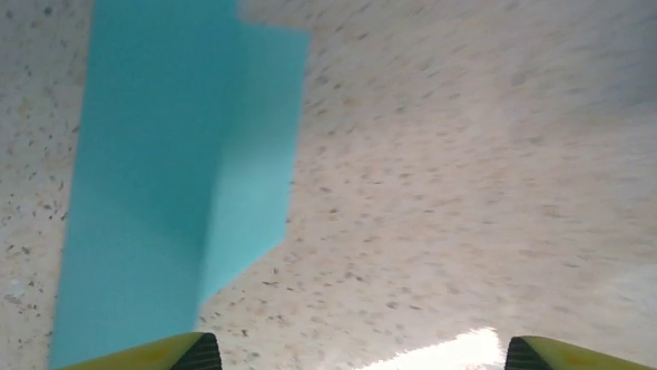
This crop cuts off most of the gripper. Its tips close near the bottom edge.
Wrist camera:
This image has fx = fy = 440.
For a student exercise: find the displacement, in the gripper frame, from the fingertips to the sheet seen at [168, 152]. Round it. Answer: 9 centimetres left / 0 centimetres up / 11 centimetres forward
